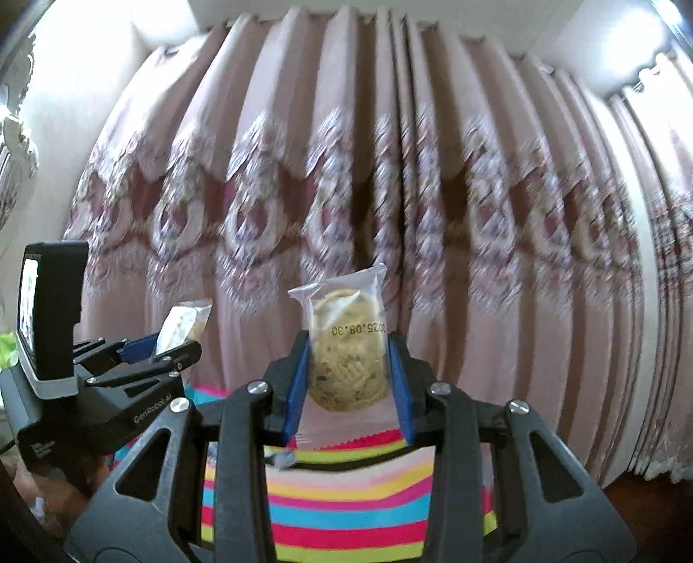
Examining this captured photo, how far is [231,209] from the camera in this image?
77.1 cm

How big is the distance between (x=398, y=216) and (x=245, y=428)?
0.72 m

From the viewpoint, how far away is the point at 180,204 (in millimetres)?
718

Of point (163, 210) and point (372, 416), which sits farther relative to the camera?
point (163, 210)

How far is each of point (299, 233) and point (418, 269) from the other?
1.212ft

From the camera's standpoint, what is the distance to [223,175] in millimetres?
804

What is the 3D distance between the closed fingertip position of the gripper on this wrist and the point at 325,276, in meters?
0.59

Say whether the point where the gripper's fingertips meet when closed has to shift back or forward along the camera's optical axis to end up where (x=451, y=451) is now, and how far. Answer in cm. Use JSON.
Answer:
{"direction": "back", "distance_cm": 7.5}

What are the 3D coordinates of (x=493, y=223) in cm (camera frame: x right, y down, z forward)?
(39.1, -13.0, 63.6)

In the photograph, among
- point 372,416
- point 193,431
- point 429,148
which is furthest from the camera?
point 429,148

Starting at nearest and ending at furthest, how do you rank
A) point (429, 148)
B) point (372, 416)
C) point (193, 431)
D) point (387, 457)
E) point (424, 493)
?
point (193, 431), point (372, 416), point (424, 493), point (387, 457), point (429, 148)

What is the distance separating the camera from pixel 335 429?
0.11m

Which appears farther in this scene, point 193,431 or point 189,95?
point 189,95

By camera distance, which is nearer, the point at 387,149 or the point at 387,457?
the point at 387,457

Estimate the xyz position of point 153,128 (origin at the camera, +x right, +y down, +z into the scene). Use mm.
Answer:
(-736, -536, 686)

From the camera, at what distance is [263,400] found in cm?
7.7

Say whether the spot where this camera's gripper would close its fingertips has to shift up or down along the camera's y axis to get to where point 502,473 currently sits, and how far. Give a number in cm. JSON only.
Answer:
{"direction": "down", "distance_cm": 2.4}

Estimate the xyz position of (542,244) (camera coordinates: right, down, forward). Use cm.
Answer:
(59.0, -8.0, 65.4)

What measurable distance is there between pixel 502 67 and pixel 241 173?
116.1cm

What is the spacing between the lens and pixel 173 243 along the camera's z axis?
70.9cm

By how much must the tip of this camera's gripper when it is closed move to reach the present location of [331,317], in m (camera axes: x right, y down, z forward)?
(-0.009, -0.015, -0.008)

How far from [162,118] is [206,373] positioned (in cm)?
96.0

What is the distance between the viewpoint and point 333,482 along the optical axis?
0.51 meters

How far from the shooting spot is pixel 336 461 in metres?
0.59

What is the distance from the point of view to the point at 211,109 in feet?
2.46

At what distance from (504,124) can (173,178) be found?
119.2cm

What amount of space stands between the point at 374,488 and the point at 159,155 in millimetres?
1233
